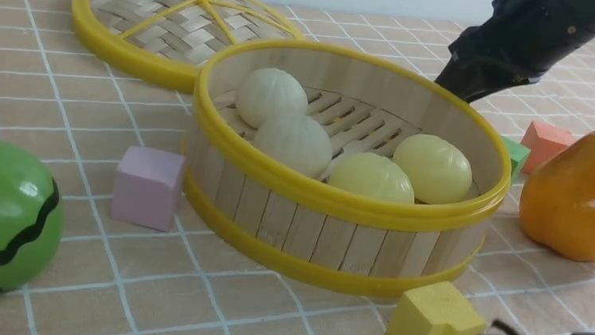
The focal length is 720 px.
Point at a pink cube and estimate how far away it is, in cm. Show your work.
Position in the image: (149, 171)
Edge pixels: (137, 225), (156, 149)
Apparent span = √((156 − 137)² + (225 − 149)²) = 78 px
Real span ≈ 4.7 cm
Distance from the camera = focal length × real span / apparent span = 720 × 4.7 / 78 = 43.4 cm
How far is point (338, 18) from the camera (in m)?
0.842
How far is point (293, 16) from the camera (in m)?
0.806
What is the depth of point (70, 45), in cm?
60.6
